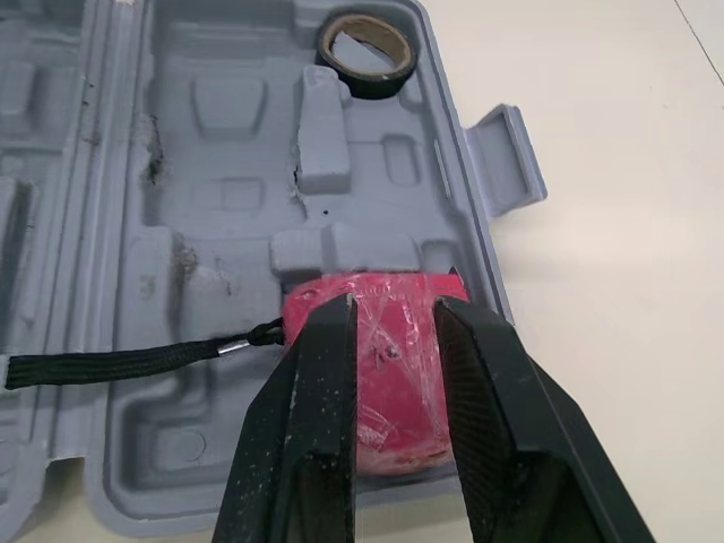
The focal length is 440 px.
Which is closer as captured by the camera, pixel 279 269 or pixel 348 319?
pixel 348 319

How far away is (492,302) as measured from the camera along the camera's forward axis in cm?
14.5

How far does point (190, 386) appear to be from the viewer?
127 mm

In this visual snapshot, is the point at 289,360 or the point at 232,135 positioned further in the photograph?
the point at 232,135

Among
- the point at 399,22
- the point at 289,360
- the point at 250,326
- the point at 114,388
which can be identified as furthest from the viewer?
the point at 399,22

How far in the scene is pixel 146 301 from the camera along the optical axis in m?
0.130

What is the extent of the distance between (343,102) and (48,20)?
0.118m

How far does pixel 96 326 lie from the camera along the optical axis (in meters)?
0.121

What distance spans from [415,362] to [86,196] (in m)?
0.110

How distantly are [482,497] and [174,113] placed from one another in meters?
0.162

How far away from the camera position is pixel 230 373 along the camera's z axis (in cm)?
13.2

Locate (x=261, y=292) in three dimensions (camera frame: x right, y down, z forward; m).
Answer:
(-0.033, 0.006, 0.144)

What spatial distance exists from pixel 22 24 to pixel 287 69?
10.3 cm

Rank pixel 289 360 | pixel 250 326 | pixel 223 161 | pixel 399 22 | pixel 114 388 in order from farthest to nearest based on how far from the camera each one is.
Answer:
pixel 399 22 → pixel 223 161 → pixel 250 326 → pixel 114 388 → pixel 289 360

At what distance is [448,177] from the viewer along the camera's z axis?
16.6cm

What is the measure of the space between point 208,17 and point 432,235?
13.3 cm

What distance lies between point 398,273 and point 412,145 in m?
0.062

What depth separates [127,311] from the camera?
12.7 cm

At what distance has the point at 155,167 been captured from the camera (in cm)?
15.1

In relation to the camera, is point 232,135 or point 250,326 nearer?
point 250,326

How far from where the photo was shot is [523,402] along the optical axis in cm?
6.3

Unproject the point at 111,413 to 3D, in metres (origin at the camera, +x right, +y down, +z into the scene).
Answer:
(-0.066, 0.037, 0.115)

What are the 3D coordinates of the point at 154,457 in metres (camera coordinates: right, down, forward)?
(-0.056, 0.049, 0.118)
